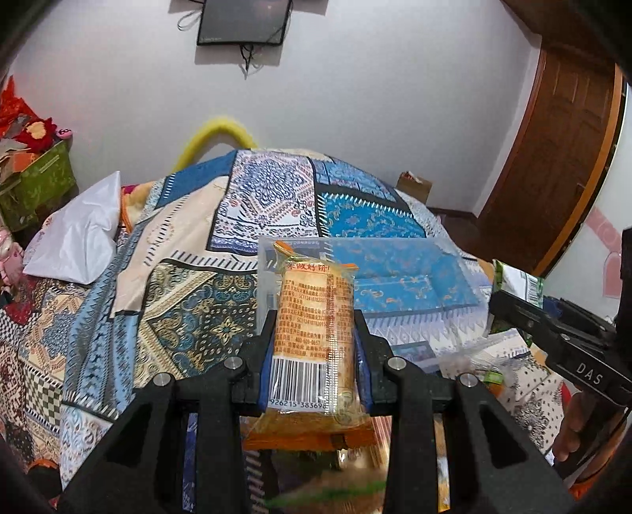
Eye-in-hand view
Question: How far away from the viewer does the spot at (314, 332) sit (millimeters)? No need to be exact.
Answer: About 93 mm

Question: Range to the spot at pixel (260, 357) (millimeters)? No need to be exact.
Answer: About 80 mm

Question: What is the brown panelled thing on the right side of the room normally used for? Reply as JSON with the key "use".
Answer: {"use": "closing off or giving access through a doorway"}

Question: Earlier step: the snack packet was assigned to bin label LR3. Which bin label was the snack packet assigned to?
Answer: Bin label LR3

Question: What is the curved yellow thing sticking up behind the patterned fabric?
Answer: It is a thick yellow arch that looks like a handle or the top of a chair back.

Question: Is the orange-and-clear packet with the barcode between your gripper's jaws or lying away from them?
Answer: The packet is between your gripper's jaws.

